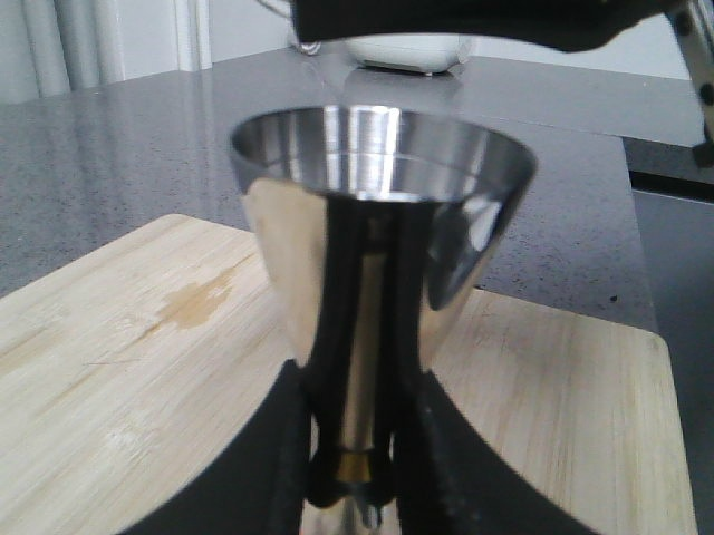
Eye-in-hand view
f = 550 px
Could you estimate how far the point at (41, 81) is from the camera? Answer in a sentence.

Measured from the camera, the point at (41, 81) is 63.4 cm away.

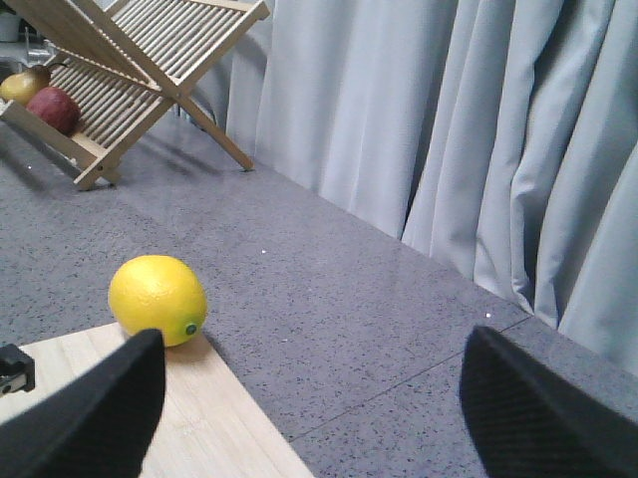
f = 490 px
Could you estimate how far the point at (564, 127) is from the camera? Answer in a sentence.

Measured from the camera, the point at (564, 127) is 47.2 cm away.

